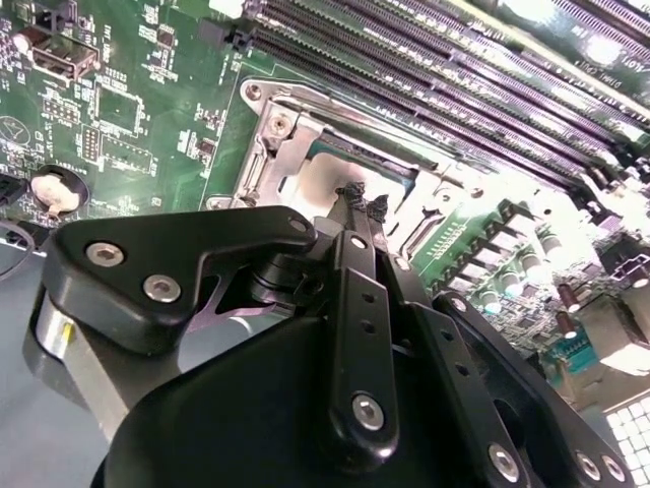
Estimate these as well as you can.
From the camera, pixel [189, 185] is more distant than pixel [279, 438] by 11 cm.
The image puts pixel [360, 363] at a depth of 7 cm.
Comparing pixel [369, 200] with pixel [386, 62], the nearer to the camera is pixel [386, 62].
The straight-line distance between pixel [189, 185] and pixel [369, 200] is 8 cm.
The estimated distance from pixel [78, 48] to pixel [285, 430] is 14 cm.
